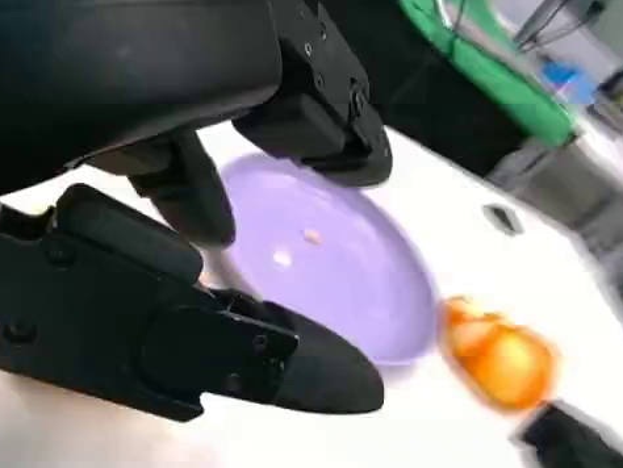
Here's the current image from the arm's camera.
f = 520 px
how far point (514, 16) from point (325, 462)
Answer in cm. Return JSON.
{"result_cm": 232.6}
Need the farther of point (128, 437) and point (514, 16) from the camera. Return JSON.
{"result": "point (514, 16)"}
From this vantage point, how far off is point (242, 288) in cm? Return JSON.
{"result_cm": 31.3}
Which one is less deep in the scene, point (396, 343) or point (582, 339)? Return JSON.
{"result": "point (396, 343)"}
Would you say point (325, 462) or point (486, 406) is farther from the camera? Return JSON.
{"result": "point (486, 406)"}
